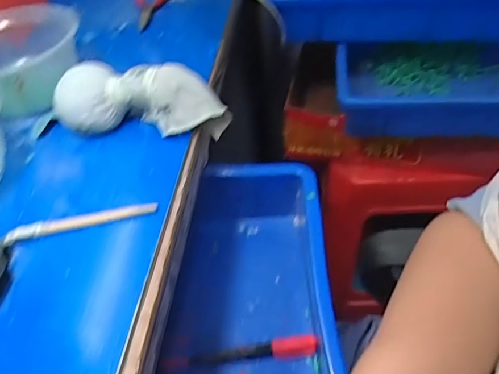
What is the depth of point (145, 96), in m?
0.38
